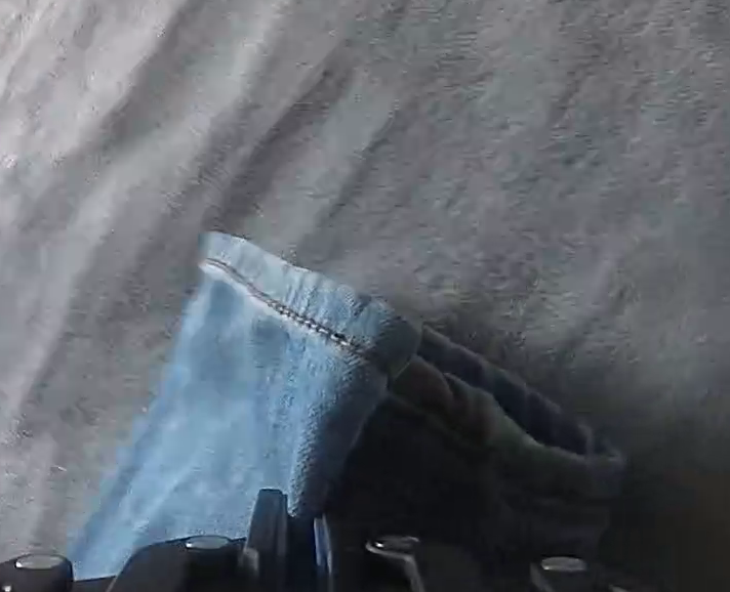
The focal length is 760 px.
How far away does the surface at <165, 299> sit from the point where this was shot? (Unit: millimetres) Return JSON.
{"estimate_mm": 257}

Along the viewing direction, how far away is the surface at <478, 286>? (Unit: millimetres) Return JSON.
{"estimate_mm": 200}

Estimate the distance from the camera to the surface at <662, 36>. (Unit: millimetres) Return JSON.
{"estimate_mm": 203}

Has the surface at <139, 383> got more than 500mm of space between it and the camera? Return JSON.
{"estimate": false}

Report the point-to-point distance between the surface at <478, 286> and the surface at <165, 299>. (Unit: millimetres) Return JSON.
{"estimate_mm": 114}

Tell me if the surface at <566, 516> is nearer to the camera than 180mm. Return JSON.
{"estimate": true}

